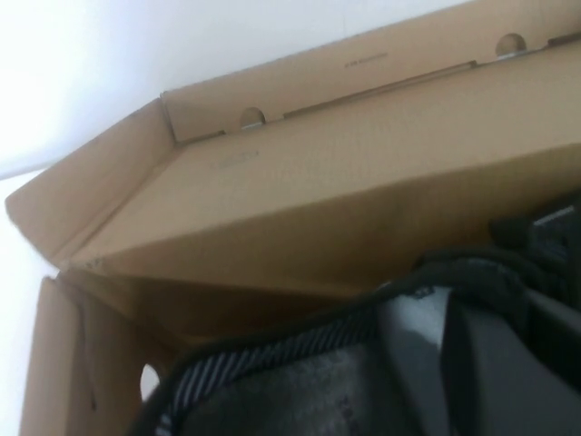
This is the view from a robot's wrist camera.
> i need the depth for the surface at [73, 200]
Approx. 29.1 cm.
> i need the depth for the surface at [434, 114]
Approx. 30.3 cm.
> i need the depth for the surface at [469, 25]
Approx. 39.2 cm.
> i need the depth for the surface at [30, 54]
Approx. 49.6 cm.
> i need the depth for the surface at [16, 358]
Approx. 38.4 cm.
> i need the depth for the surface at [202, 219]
Approx. 25.0 cm.
